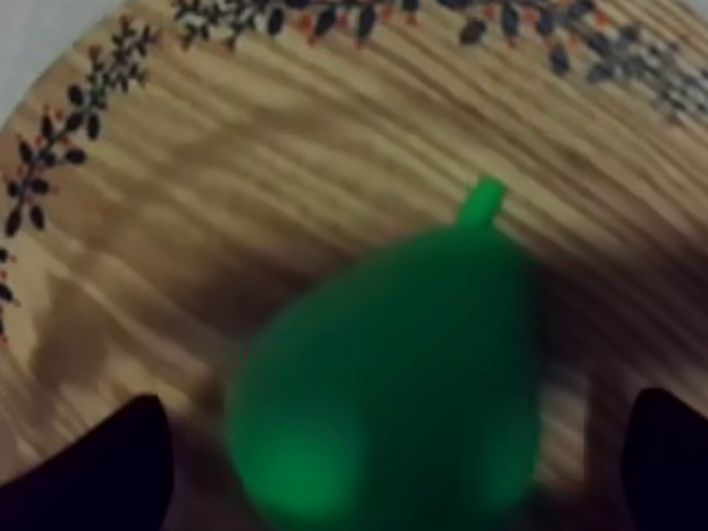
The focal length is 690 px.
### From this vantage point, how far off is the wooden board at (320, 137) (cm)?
19 centimetres

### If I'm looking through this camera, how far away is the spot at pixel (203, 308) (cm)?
20 centimetres

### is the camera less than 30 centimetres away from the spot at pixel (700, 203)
yes

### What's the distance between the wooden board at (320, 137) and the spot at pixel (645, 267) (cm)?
10 centimetres

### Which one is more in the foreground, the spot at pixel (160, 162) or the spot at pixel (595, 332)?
the spot at pixel (595, 332)

